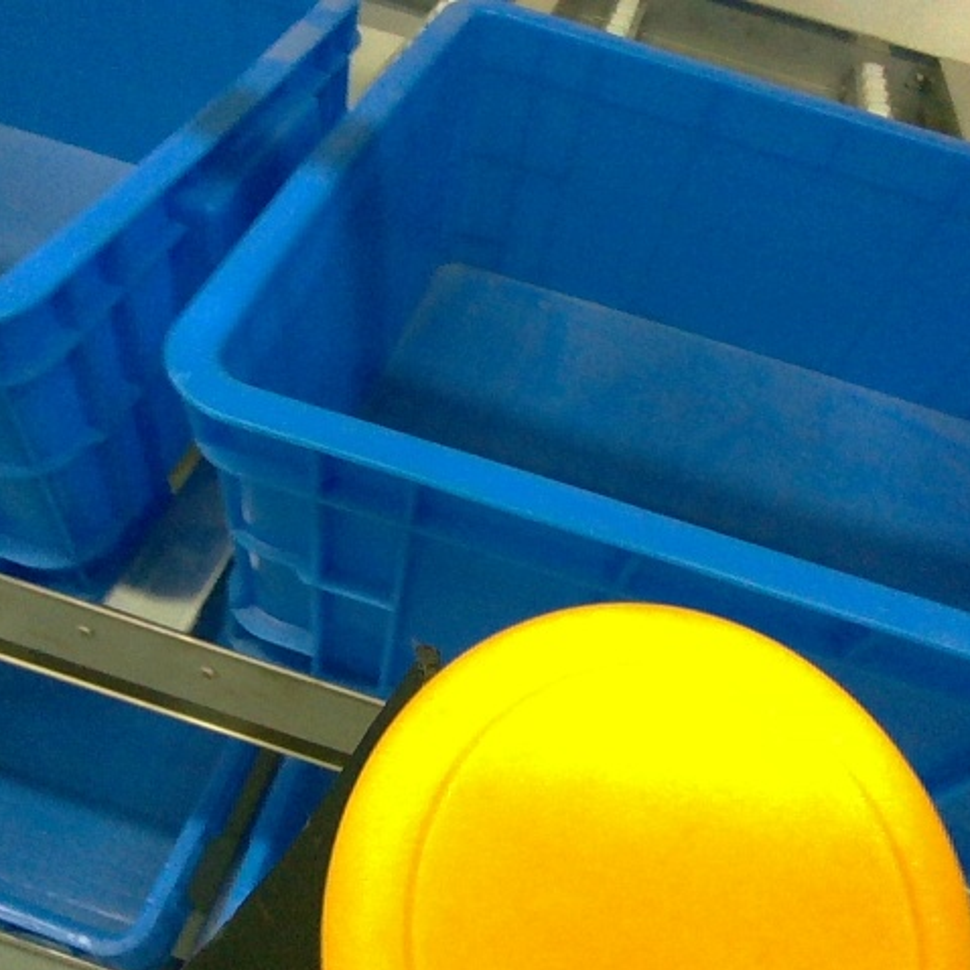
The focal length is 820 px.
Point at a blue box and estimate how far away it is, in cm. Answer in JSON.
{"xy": [33, 187], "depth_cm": 50.8}
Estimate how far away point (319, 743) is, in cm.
36.9
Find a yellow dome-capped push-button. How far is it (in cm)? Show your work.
Position in the image: (628, 790)
Opposite edges: (356, 789), (922, 789)
Size in pixels = 922 − 356 = 566 px
Real size ≈ 5.1 cm
Distance = focal length × real size / size in pixels = 820 × 5.1 / 566 = 7.4 cm
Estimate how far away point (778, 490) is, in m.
0.466
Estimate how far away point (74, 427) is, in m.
0.291
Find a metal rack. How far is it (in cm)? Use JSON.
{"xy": [128, 648], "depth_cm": 34.3}
